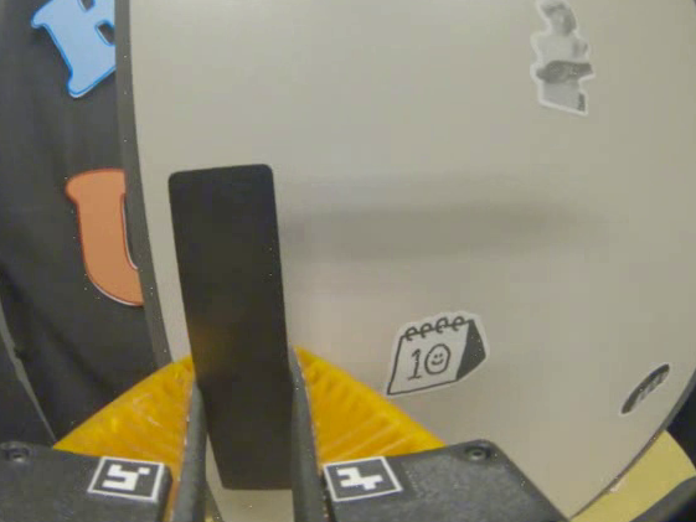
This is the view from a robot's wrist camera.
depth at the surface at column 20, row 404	786 millimetres
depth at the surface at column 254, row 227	122 millimetres
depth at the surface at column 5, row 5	601 millimetres
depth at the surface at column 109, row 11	646 millimetres
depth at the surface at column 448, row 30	149 millimetres
